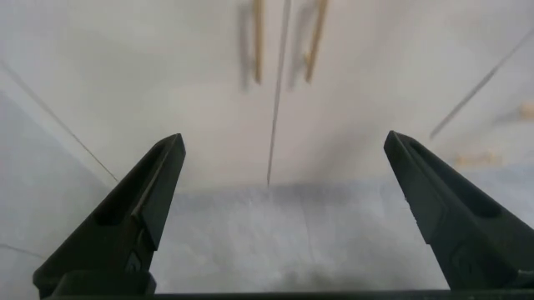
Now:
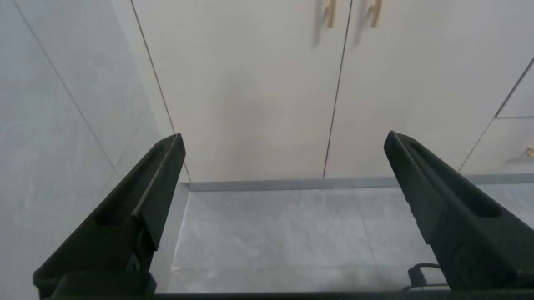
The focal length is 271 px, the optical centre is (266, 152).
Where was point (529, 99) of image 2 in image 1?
[464, 125]
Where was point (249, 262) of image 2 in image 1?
[198, 268]
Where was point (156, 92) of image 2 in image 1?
[66, 132]
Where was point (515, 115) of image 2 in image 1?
[451, 136]
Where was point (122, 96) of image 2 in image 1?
[18, 155]
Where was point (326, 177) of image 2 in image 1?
[271, 182]
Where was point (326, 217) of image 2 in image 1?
[273, 217]
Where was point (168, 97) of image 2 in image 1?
[83, 135]
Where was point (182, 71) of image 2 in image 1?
[92, 114]
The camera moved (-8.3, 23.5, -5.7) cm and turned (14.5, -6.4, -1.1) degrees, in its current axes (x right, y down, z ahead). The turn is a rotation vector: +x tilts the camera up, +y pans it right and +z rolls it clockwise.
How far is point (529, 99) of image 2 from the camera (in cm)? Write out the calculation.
Match in image 1: (464, 125)
Lens distortion: small
With the camera's turn undone = (464, 125) rotated by (-14.5, 6.4, 1.1) degrees = (517, 199)
Parallax in y = 199 − 99 = 100 px
Pixels from centre = 199 − 152 = 47 px
Depth = (focal length × move down − pixels from centre × move ahead) / parallax = (271 × 23.5 − 47 × (-5.7)) / 100 = (6368.5 − (-267.9)) / 100 = 6636.4 / 100 = 66.4 cm
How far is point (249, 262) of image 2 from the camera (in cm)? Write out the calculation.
Match in image 1: (198, 268)
Lens distortion: small
With the camera's turn undone = (198, 268) rotated by (-14.5, 6.4, 1.1) degrees = (218, 356)
Parallax in y = 356 − 262 = 94 px
Pixels from centre = 356 − 152 = 204 px
Depth = (focal length × move down − pixels from centre × move ahead) / parallax = (271 × 23.5 − 204 × (-5.7)) / 94 = (6368.5 − (-1162.8)) / 94 = 7531.3 / 94 = 80.1 cm
